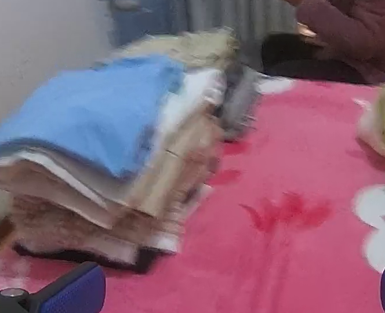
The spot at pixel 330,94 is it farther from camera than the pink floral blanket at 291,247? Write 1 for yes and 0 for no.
1
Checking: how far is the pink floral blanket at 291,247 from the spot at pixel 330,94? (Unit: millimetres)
481 mm
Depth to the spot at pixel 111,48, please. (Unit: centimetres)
186.0 cm
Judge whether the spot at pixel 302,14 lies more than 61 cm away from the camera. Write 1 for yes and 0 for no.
1
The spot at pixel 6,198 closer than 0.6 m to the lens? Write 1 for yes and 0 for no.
0
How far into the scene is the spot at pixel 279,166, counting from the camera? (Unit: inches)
26.3 in
